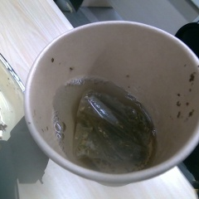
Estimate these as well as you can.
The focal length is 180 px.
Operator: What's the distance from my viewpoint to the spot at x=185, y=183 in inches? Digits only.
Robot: 13.8
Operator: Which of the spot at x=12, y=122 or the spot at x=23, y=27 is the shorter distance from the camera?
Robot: spot at x=12, y=122
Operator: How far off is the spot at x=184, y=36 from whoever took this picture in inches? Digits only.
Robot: 30.2
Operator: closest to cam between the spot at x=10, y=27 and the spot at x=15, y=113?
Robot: spot at x=15, y=113
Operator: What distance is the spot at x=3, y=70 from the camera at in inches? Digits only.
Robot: 6.0
